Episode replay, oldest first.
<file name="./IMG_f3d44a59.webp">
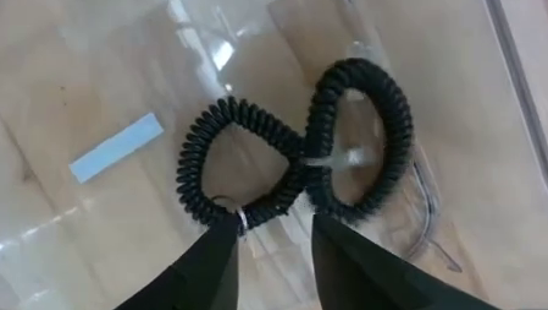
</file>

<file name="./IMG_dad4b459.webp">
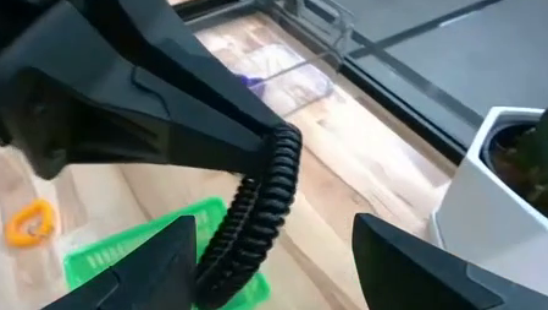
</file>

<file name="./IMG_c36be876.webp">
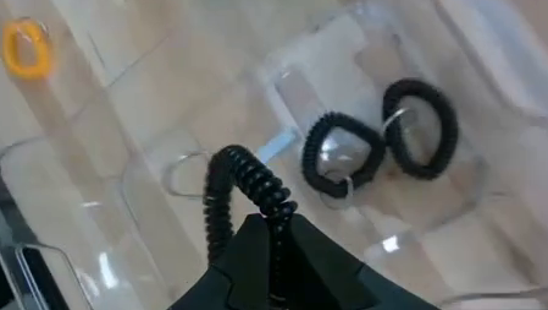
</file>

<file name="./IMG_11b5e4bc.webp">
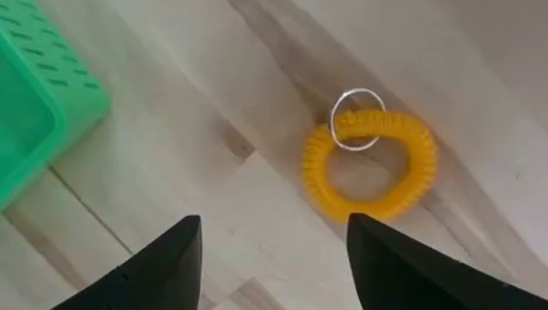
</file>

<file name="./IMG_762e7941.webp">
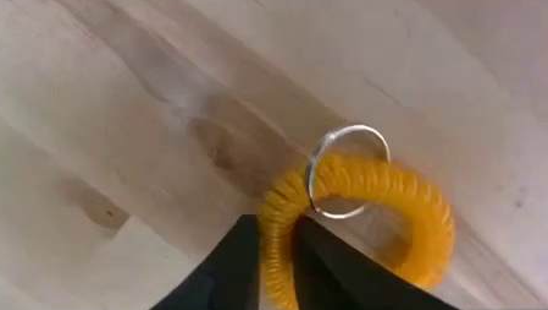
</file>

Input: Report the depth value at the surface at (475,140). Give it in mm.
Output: It's roughly 100 mm from the lens.
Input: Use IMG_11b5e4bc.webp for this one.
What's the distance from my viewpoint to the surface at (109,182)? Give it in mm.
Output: About 190 mm.
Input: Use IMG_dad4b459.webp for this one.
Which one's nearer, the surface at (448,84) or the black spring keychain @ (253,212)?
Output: The black spring keychain @ (253,212) is the nearer one.
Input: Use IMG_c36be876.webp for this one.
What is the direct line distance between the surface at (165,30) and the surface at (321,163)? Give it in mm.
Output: roughly 150 mm
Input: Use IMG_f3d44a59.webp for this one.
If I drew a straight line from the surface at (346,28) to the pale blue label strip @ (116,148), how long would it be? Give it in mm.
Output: 100 mm
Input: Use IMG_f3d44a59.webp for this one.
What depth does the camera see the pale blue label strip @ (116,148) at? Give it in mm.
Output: I'd estimate 158 mm.
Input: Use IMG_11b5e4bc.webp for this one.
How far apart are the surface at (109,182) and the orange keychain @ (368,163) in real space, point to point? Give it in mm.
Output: Roughly 123 mm.
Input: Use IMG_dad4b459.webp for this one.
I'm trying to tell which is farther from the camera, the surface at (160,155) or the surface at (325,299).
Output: The surface at (325,299) is the more distant one.
